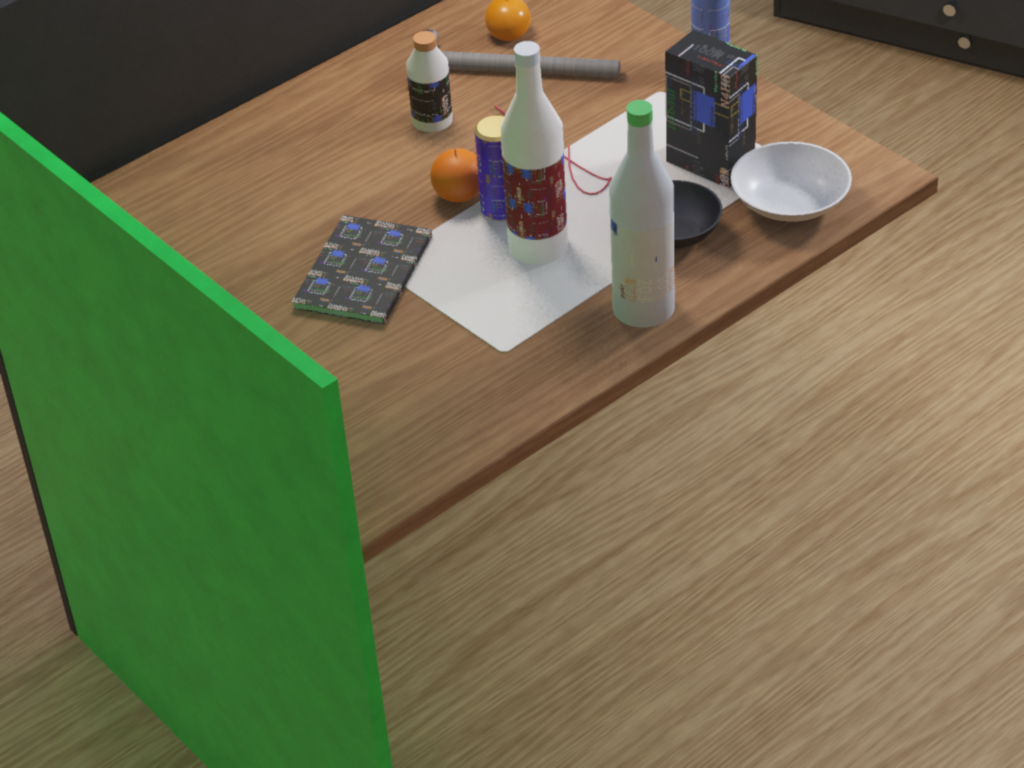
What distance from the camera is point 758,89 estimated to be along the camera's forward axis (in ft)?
10.44

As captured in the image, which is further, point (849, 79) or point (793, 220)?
point (849, 79)

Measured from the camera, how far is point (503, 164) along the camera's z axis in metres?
2.86

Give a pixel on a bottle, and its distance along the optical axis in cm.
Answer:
(429, 85), 309.9 cm

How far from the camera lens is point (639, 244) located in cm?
274.3

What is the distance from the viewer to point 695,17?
315.5 cm

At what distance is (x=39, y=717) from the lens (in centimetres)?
345.0

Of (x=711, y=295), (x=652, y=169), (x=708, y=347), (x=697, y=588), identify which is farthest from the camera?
(x=708, y=347)

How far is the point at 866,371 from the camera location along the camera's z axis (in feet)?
12.83

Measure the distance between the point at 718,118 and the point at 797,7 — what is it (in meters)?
1.77

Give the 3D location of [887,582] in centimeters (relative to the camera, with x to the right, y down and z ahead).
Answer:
(57.5, 30.4, 355.8)

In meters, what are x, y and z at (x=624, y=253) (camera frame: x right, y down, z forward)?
(0.134, -0.155, 2.761)

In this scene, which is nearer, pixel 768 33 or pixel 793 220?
pixel 793 220

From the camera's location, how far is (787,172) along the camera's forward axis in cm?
302.6

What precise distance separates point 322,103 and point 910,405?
1.20 m

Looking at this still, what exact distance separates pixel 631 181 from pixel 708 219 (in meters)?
0.28

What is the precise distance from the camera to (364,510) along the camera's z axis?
2625mm

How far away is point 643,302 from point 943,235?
4.932 feet

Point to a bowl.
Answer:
(791, 180)
